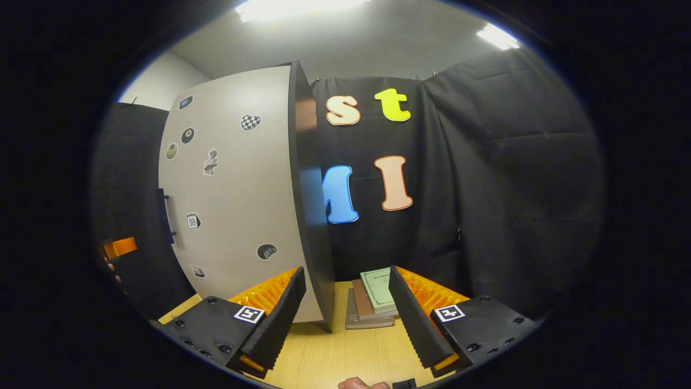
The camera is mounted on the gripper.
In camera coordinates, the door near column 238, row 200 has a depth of 32.9 centimeters.
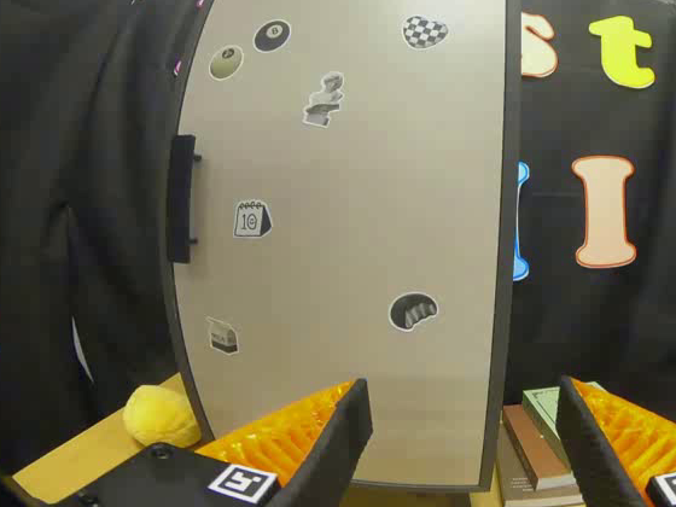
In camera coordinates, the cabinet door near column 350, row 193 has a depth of 36.4 centimeters.
